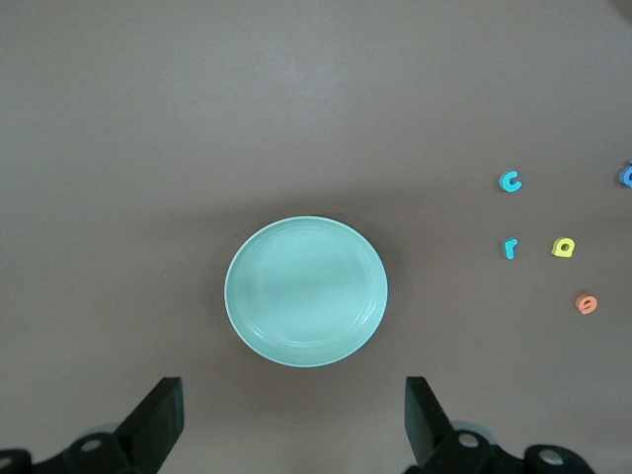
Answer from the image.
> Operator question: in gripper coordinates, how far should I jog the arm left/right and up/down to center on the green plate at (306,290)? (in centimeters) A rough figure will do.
The in-plane displacement from the gripper axis to the green plate at (306,290) amounts to 1 centimeter left and 3 centimeters down.
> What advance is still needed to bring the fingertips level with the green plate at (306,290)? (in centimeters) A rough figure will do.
Projected onto the approach axis, the distance from the fingertips to the green plate at (306,290) comes to 32 centimeters.
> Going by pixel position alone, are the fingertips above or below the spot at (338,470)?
The fingertips appear above the spot at (338,470) in the photo.
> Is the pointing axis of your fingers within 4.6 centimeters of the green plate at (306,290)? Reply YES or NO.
YES
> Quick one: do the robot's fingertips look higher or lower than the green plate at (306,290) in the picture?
In the picture, the robot's fingertips appear lower than the green plate at (306,290).
